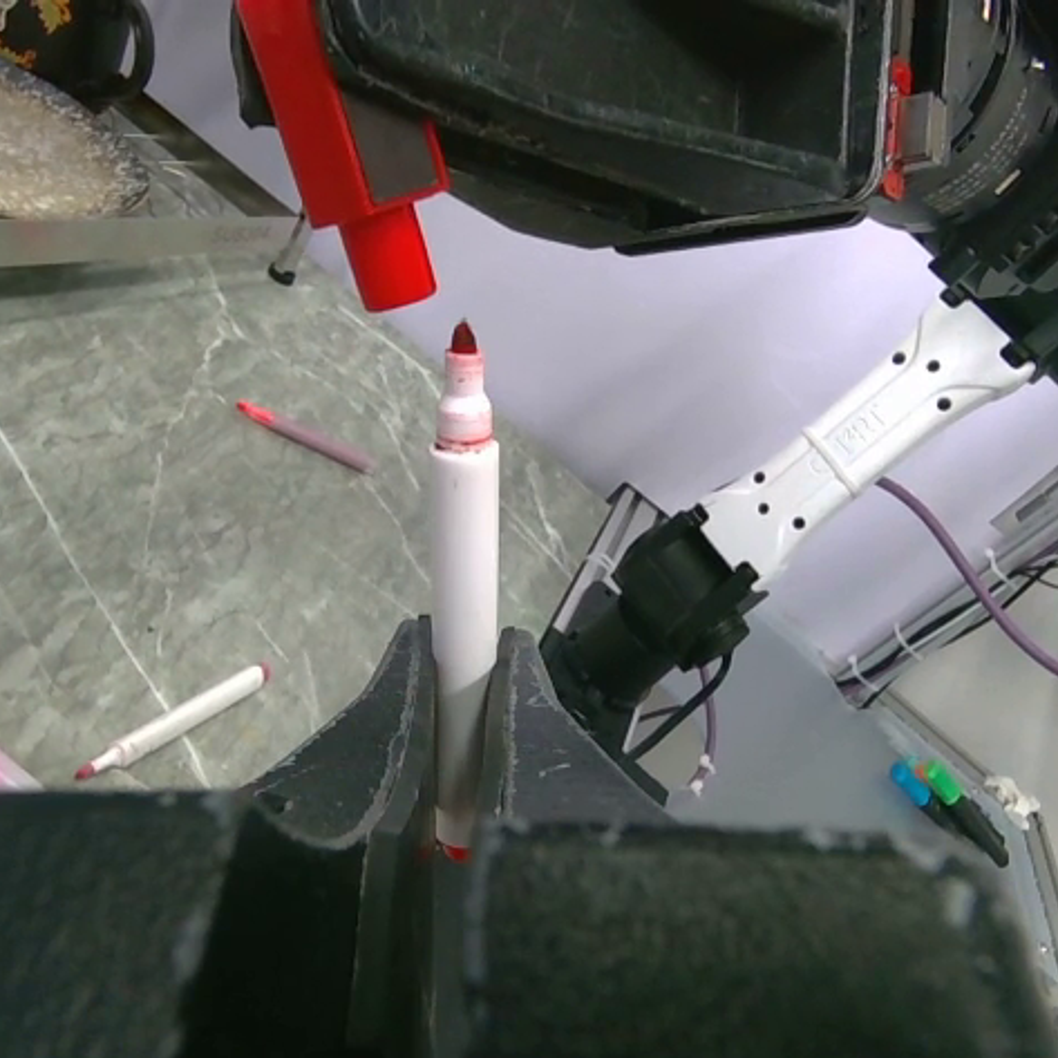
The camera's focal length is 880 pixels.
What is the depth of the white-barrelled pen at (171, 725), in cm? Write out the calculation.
Physical span ≈ 11.0 cm
Edge pixels: (76, 779), (270, 670)
Span in pixels = √((270 − 76)² + (779 − 670)²) = 223 px
Depth = focal length × physical span / span in pixels = 880 × 11.0 / 223 = 43.4 cm
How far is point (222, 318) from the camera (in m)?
0.665
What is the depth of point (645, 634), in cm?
57.1
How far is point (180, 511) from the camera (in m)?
0.510
